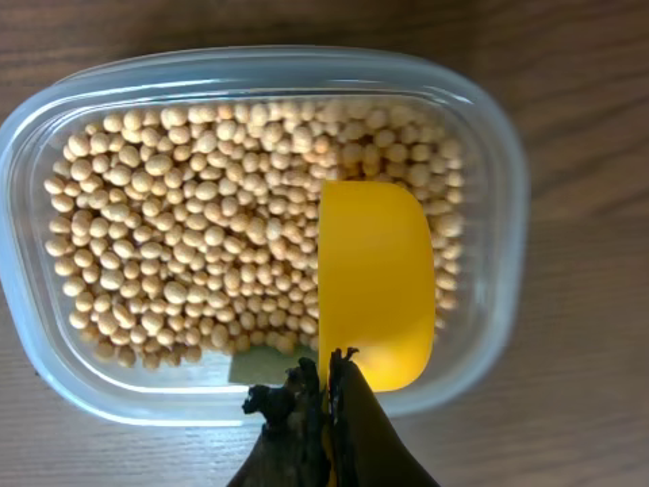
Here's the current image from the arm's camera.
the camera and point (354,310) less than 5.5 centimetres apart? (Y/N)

N

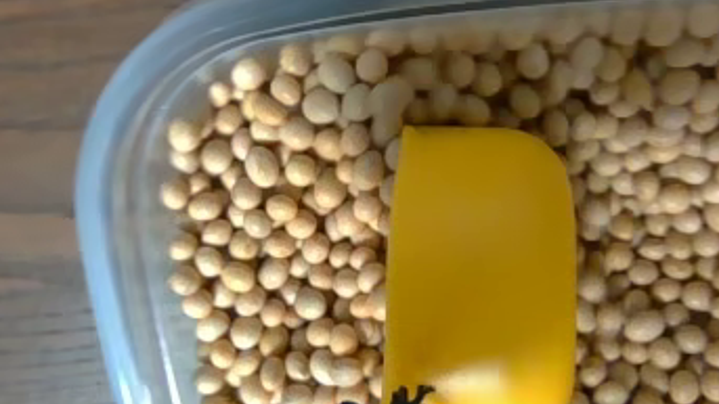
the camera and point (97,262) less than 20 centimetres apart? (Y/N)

Y

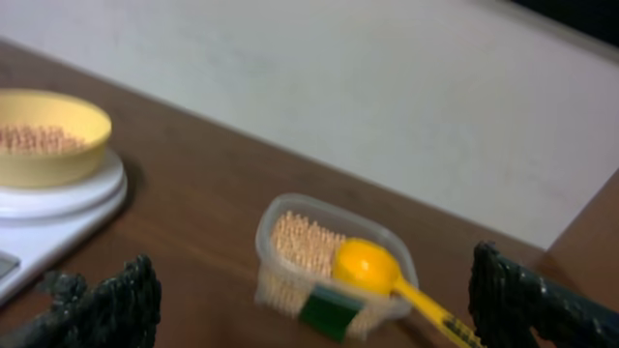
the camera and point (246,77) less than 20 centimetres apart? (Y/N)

N

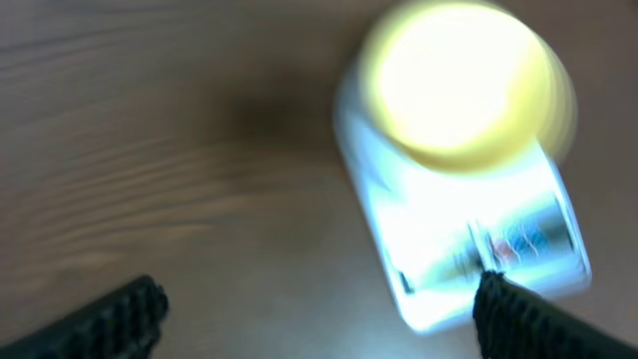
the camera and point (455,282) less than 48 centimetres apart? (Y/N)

Y

